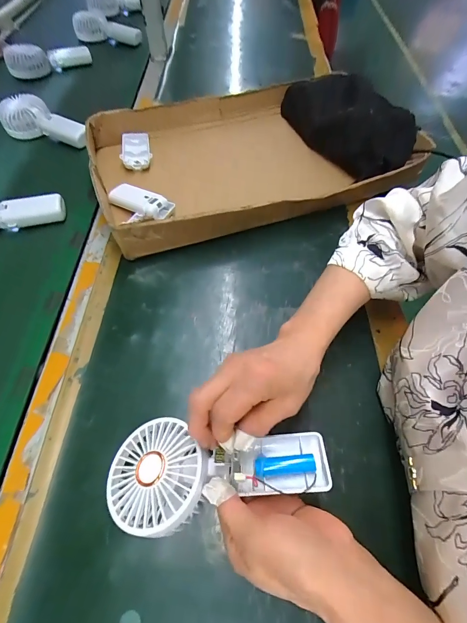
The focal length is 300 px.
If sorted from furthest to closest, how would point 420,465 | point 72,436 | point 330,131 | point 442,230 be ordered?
point 330,131, point 72,436, point 442,230, point 420,465

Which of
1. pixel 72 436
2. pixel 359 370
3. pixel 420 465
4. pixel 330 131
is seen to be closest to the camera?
pixel 420 465

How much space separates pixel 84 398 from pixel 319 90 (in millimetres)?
599

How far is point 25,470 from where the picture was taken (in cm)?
29.4

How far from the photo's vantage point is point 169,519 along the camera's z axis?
223 millimetres

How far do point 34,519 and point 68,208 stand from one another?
0.427 meters

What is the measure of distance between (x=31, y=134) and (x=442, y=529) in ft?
2.694

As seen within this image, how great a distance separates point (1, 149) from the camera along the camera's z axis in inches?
24.40

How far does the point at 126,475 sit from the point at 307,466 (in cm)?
15.2

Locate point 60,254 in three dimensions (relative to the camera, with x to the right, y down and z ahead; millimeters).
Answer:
(-260, -86, 458)

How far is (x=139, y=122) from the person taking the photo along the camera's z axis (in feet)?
1.847

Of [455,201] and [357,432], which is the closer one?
[455,201]

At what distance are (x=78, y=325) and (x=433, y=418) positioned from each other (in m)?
0.379

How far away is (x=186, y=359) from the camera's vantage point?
352mm

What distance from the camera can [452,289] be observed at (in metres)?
0.243

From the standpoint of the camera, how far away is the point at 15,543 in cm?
26.4

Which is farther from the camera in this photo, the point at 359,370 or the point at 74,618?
the point at 359,370

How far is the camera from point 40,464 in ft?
0.968

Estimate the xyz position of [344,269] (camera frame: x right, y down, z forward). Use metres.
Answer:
(0.112, -0.042, 0.306)

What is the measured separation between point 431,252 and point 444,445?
0.537ft

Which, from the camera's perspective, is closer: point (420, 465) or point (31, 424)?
point (420, 465)

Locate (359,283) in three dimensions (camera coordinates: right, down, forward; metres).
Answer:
(0.123, -0.027, 0.297)

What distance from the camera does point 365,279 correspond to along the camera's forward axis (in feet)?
0.981
